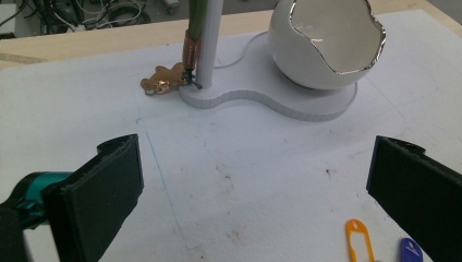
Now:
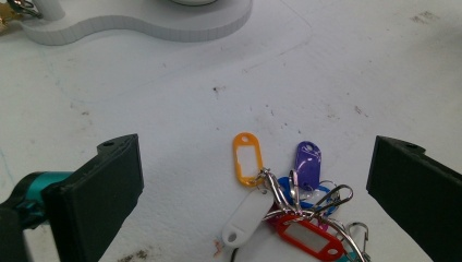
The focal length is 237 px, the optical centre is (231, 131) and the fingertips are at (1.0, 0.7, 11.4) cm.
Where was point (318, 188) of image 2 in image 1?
out of view
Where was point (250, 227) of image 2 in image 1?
out of view
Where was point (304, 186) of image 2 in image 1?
out of view
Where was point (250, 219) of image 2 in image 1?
out of view
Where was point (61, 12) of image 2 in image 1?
[210, 83]
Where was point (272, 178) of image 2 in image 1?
out of view
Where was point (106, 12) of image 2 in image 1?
[243, 87]
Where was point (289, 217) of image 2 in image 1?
out of view
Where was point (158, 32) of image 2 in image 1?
[281, 109]
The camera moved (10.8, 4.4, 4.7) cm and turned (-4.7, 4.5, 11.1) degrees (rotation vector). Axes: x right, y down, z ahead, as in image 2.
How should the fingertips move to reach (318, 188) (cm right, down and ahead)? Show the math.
In image 1: out of view, so can't triangulate
Depth by eye: about 18.6 cm
Right of the camera = (x - centre x) * depth / focal length = (318 - 231) * 18.6 / 237 = 6.8 cm
Down from the camera = (y - centre y) * depth / focal length = (188 - 131) * 18.6 / 237 = 4.5 cm
Offset = (right, down, depth) - fingertips = (6.8, 4.5, 18.6) - (1.0, 0.7, 11.4) = (5.8, 3.8, 7.2) cm
Between the fingers? no
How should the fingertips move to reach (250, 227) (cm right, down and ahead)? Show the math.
In image 1: out of view, so can't triangulate
Depth by eye: about 16.0 cm
Right of the camera = (x - centre x) * depth / focal length = (250 - 231) * 16.0 / 237 = 1.3 cm
Down from the camera = (y - centre y) * depth / focal length = (227 - 131) * 16.0 / 237 = 6.5 cm
Offset = (right, down, depth) - fingertips = (1.3, 6.5, 16.0) - (1.0, 0.7, 11.4) = (0.3, 5.8, 4.6) cm
Between the fingers? no
